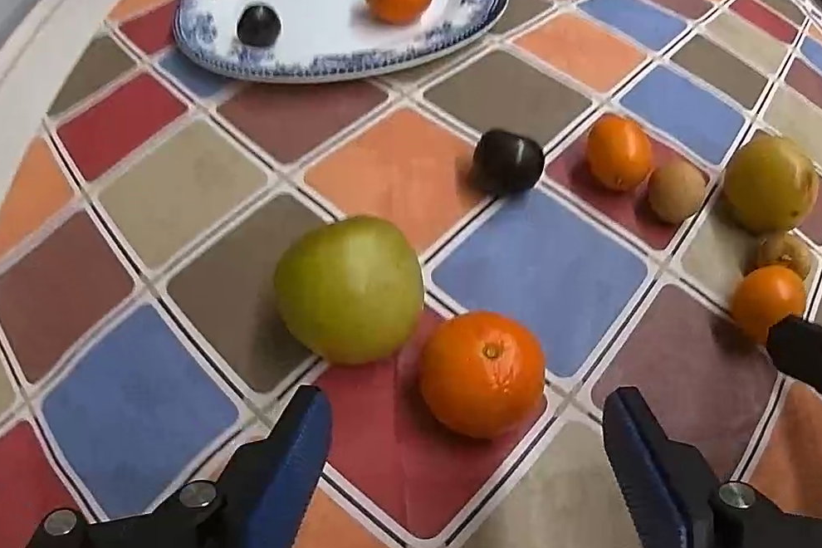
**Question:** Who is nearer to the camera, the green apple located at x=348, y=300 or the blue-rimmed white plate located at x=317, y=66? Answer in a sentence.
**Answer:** Of the green apple located at x=348, y=300 and the blue-rimmed white plate located at x=317, y=66, the lower depth value goes to the green apple.

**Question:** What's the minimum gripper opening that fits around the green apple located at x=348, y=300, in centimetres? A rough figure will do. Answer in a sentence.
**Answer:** To grasp the green apple located at x=348, y=300, the gripper must open about 5 cm.

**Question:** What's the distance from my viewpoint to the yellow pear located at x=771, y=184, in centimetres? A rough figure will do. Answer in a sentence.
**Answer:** Along the camera's viewing axis, the yellow pear located at x=771, y=184 is 20 cm out.

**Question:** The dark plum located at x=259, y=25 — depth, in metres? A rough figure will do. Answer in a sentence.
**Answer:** The distance between the lens and the dark plum located at x=259, y=25 is 0.24 m.

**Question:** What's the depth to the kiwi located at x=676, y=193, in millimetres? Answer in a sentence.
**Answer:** Looking through the camera, the kiwi located at x=676, y=193 is about 207 mm away.

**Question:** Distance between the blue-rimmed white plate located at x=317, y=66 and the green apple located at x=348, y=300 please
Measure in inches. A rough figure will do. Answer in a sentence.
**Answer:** The estimated distance from the green apple located at x=348, y=300 to the blue-rimmed white plate located at x=317, y=66 is 6 in.

